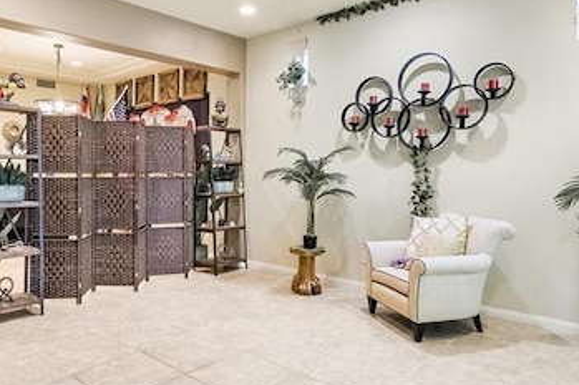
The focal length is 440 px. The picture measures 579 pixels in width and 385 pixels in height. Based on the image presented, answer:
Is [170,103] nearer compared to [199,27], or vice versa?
[199,27]

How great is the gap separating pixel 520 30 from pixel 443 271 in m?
2.31

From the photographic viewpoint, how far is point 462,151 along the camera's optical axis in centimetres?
454

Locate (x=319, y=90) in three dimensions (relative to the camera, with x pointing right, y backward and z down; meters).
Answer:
(0.34, -5.51, -1.29)

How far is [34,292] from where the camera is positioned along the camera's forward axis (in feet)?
14.2

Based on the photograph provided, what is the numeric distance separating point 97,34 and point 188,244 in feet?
9.09

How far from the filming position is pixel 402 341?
3.69 meters

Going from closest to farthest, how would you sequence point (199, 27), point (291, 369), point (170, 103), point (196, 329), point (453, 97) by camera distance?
point (291, 369)
point (196, 329)
point (453, 97)
point (199, 27)
point (170, 103)

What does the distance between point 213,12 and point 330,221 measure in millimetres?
2884

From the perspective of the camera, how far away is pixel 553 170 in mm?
4085

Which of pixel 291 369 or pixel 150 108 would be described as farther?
pixel 150 108

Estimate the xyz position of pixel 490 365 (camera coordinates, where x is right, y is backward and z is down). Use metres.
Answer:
(1.34, -3.32, 1.17)

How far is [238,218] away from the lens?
627 cm

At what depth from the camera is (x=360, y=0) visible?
195 inches

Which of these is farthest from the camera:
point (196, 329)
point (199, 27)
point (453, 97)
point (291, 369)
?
point (199, 27)

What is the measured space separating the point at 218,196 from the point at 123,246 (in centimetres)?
142

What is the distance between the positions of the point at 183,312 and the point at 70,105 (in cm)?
571

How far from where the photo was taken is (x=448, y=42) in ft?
14.9

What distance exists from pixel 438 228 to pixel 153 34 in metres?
3.71

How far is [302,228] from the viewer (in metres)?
5.76

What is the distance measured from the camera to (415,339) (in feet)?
12.1

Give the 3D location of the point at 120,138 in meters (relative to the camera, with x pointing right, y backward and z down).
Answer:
(-2.01, -4.96, -0.64)

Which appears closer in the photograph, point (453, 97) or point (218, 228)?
point (453, 97)
